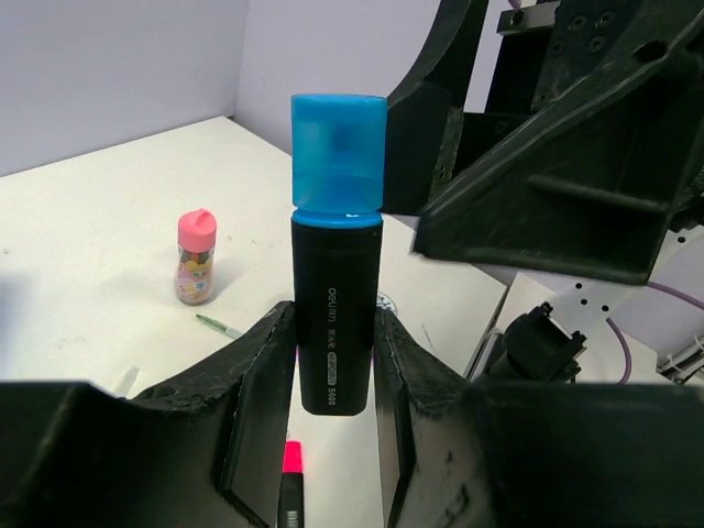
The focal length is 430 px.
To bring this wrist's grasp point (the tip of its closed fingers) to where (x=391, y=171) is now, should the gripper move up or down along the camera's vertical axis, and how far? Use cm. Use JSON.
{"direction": "up", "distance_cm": 5.5}

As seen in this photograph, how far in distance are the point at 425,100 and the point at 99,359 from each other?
1.484ft

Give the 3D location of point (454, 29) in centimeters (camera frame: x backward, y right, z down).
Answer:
(-17.5, 4.2, -9.7)

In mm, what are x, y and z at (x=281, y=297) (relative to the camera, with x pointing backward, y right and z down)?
(-605, -99, 41)

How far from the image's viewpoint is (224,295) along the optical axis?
579 mm

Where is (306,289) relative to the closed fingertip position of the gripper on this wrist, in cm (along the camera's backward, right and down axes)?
(1.9, -0.8, -1.0)

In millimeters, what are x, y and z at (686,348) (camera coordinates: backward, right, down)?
(-708, 555, 133)

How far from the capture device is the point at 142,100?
0.76m

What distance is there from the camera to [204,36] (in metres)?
0.79

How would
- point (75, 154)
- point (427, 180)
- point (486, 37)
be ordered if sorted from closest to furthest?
point (427, 180) → point (486, 37) → point (75, 154)

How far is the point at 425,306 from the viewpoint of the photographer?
26.78 inches

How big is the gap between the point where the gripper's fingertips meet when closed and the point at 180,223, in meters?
0.38

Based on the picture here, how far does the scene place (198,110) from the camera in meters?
0.89

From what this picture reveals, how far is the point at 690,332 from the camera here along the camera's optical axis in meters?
0.71

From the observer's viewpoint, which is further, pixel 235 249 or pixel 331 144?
pixel 235 249

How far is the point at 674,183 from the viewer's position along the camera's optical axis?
123 mm

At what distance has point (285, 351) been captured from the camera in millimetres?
100

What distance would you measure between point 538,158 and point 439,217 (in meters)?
0.03

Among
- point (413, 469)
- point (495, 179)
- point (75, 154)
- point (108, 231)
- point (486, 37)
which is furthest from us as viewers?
point (75, 154)

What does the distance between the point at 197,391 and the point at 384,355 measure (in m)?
0.05

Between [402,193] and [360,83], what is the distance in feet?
2.27

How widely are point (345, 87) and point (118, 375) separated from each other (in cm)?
62.5

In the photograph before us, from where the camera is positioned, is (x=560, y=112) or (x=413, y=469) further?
(x=560, y=112)

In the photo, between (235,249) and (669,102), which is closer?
(669,102)

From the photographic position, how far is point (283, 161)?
0.88 m

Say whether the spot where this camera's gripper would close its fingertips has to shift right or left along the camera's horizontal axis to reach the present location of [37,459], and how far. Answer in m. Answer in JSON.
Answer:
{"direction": "left", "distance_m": 0.016}

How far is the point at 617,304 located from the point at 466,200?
0.44 metres
